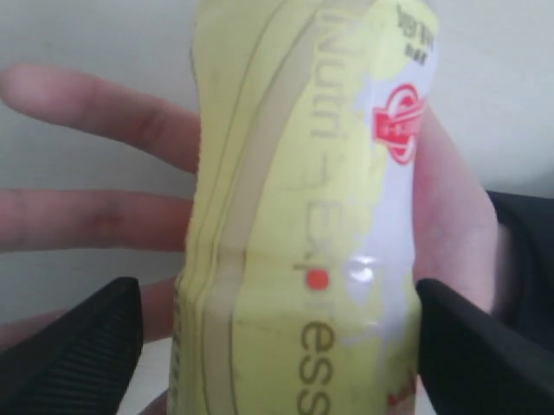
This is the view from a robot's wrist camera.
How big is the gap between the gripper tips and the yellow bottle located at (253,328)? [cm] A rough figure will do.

4 cm

